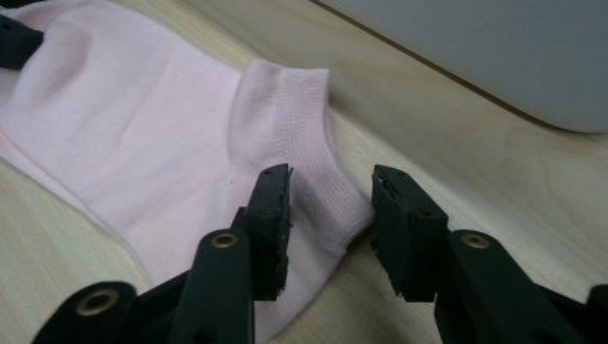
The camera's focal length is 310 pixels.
- What distance separates the ribbed cuff at 314,172 from the camera in centimeters? Answer in JSON.
- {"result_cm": 9.9}
- Camera distance of the point at 16,69 in centimeters? Answer in JSON.
- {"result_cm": 13.8}
- Using depth, how far is the ribbed cuff at 314,172 from the point at 244,255 in centimeters? Answer in JSON.
- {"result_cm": 4.3}
